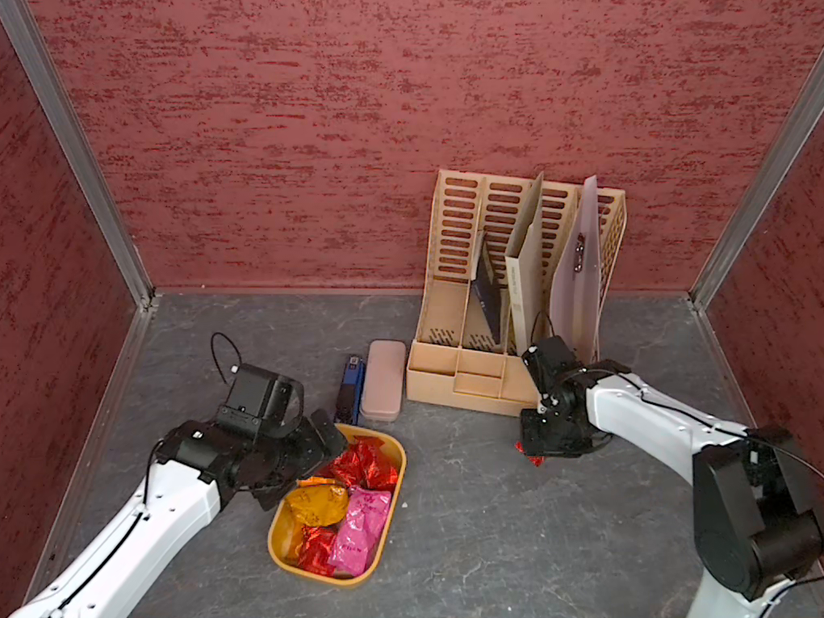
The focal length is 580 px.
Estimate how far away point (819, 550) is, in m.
0.509
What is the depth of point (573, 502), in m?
0.944
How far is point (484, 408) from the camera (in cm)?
104.9
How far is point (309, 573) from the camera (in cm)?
81.1
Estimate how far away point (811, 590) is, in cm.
88.1
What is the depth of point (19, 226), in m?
0.868
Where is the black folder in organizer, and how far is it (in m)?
(489, 289), 1.040 m
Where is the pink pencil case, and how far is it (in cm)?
(385, 372), 108.0 cm
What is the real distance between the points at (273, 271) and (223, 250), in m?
0.111
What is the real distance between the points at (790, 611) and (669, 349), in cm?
48.8
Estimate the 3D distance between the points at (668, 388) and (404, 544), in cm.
58.4
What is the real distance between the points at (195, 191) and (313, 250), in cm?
24.6
